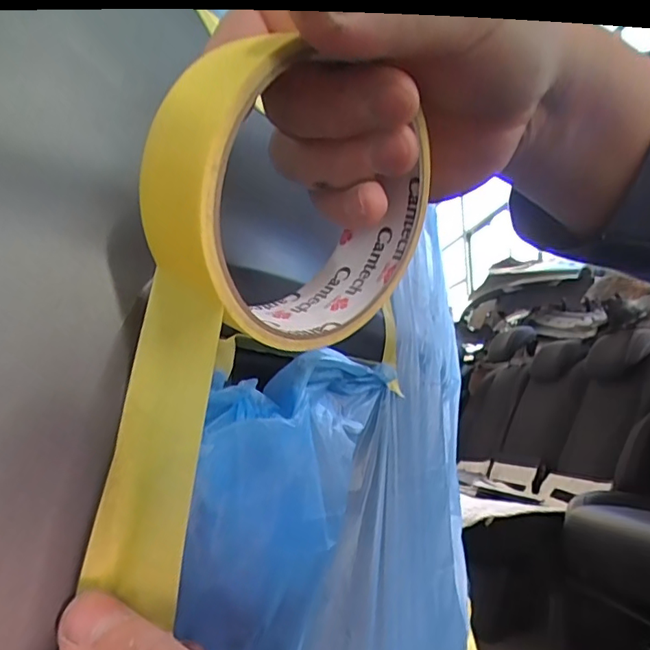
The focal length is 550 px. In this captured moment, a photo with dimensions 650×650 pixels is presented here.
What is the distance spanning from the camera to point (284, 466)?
0.164 metres

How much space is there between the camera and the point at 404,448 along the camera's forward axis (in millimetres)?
319

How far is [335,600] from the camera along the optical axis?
24.4 cm

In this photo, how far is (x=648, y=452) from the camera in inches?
61.21

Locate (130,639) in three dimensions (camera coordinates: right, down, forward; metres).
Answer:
(-0.050, 0.081, 0.141)

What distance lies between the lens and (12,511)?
0.143 m

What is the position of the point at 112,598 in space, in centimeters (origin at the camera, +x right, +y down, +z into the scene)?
(-6.1, 7.8, 15.6)

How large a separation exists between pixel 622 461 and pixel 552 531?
1.254ft

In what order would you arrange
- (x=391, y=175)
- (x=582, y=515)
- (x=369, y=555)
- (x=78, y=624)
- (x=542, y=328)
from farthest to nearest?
(x=542, y=328) > (x=582, y=515) > (x=369, y=555) > (x=391, y=175) > (x=78, y=624)

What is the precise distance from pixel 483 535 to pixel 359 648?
4.197ft

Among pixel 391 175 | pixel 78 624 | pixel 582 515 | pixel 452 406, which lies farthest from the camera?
pixel 582 515

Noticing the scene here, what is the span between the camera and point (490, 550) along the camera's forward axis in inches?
55.08

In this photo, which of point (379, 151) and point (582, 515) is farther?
point (582, 515)

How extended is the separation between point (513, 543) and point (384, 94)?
1466mm

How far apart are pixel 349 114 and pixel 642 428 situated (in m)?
1.672

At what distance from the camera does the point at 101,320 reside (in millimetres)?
161

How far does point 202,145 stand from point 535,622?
5.053ft

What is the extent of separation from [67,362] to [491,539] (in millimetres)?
1444

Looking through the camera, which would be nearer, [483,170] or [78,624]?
[78,624]

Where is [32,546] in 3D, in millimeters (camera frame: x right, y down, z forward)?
(-77, 59, 145)

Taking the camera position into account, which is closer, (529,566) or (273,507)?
(273,507)

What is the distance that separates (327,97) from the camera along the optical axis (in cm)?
15.6

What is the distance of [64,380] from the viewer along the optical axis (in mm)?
154
